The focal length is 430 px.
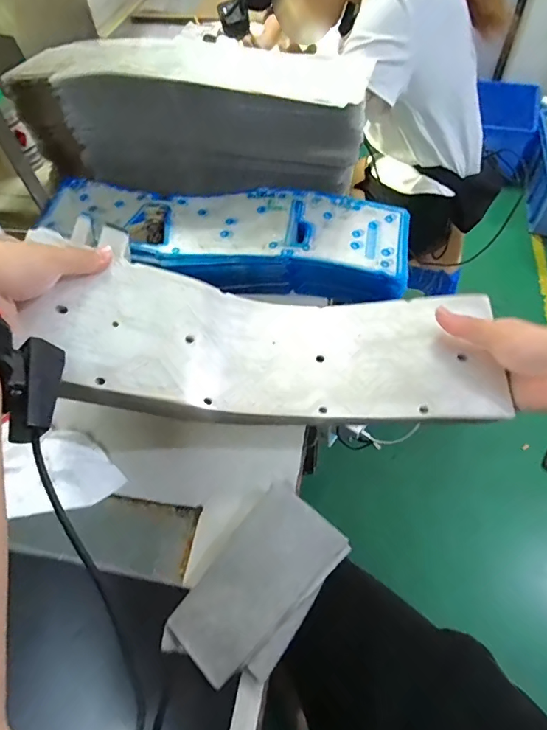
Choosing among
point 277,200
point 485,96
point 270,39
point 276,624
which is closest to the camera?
point 276,624

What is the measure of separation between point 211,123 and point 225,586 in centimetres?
51.6

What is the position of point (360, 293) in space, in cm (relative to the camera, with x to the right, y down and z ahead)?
(10.5, -8.5, 51.4)

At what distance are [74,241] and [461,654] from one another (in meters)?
0.644

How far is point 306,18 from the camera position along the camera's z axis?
2.476 feet

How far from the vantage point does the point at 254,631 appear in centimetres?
31.9

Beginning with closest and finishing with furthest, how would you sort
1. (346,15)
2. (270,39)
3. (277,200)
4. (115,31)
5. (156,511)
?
1. (156,511)
2. (277,200)
3. (346,15)
4. (270,39)
5. (115,31)

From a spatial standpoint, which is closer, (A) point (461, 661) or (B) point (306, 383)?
(B) point (306, 383)

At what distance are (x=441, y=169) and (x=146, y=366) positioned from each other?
82.6cm

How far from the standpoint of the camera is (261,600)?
329 millimetres

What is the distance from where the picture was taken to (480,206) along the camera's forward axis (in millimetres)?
1001

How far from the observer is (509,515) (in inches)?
49.65

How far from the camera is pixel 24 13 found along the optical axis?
977 mm

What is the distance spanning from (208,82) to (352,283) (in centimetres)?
28.2

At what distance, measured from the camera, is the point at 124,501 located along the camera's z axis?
39.7cm

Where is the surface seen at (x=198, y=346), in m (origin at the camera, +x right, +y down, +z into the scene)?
(-0.068, -0.016, 0.388)

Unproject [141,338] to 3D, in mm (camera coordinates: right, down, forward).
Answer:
(-115, -23, 372)

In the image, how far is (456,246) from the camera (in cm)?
111.4

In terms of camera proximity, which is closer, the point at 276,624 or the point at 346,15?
the point at 276,624

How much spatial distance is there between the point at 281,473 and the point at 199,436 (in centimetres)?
8.6

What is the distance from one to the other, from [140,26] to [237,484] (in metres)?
1.277

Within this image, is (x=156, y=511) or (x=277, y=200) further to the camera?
(x=277, y=200)

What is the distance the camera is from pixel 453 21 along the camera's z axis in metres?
0.717
